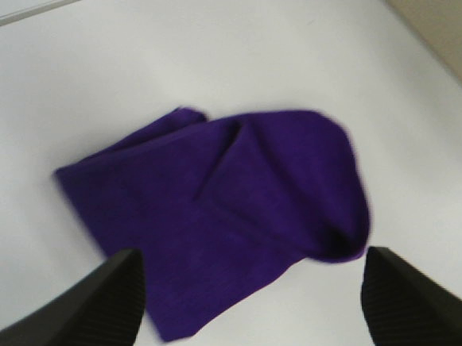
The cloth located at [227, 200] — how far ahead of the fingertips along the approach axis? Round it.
15 cm.
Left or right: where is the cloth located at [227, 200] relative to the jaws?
That's left.
